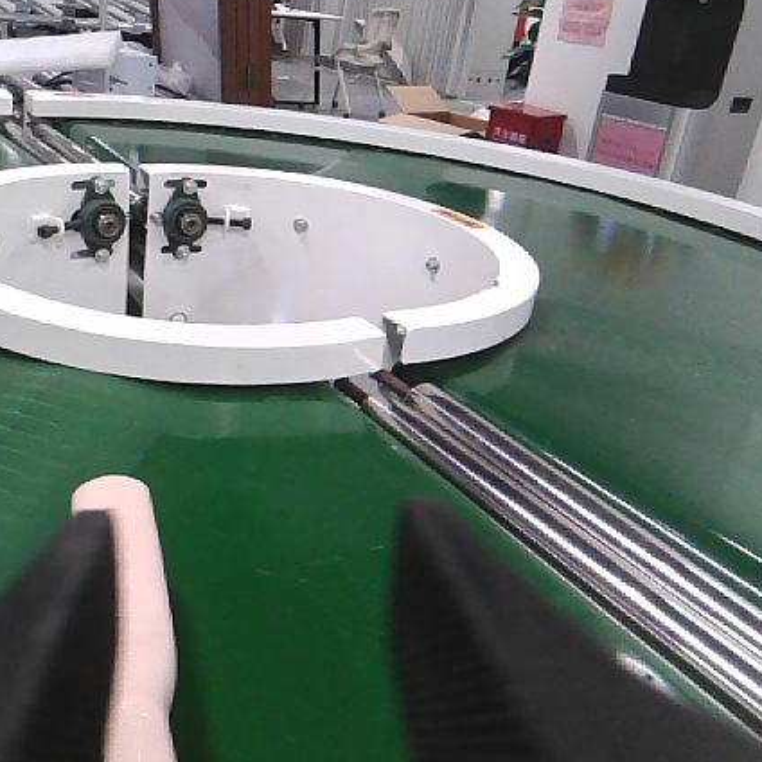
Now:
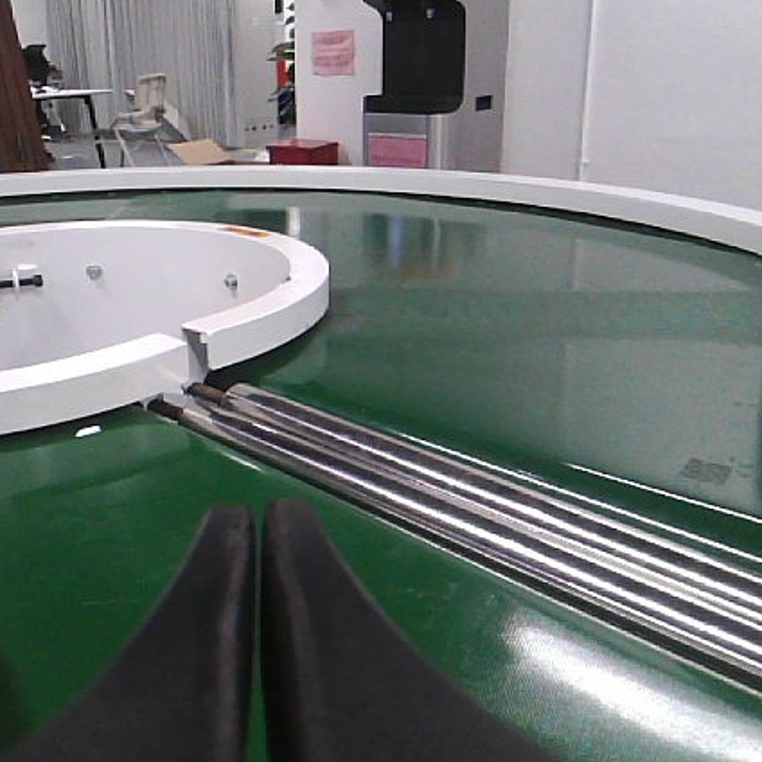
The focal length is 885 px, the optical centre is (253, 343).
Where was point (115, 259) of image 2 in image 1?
[323, 218]
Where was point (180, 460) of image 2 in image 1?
[356, 448]
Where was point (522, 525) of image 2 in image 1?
[687, 607]
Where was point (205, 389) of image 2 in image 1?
[391, 378]
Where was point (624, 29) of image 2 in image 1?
out of view
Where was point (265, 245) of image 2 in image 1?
[477, 238]
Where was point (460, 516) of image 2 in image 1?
[625, 581]
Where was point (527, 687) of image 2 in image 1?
out of view
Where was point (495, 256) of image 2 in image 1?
[717, 296]
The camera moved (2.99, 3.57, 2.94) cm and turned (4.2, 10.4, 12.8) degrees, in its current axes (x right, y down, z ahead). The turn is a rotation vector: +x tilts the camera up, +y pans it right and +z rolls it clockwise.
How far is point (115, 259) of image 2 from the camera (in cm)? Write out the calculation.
Same point in image 1: (323, 218)
Lens distortion: small
Corrected for the turn = (323, 218) rotated by (-4.2, -10.4, -12.8) degrees = (141, 288)
Shift in y = 288 − 259 = 29 px
Pixels from centre = 288 − 343 = -55 px
Depth = (focal length × move down − pixels from centre × move ahead) / shift = (885 × 3.57 − (-55) × 2.94) / 29 = (3159.45 − (-161.7)) / 29 = 3321.15 / 29 = 114.5 cm
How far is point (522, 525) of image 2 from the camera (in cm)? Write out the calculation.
Same point in image 1: (687, 607)
Lens distortion: small
Corrected for the turn = (687, 607) rotated by (-4.2, -10.4, -12.8) degrees = (560, 576)
Shift in y = 576 − 525 = 51 px
Pixels from centre = 576 − 343 = 233 px
Depth = (focal length × move down − pixels from centre × move ahead) / shift = (885 × 3.57 − 233 × 2.94) / 51 = (3159.45 − 685.02) / 51 = 2474.43 / 51 = 48.5 cm
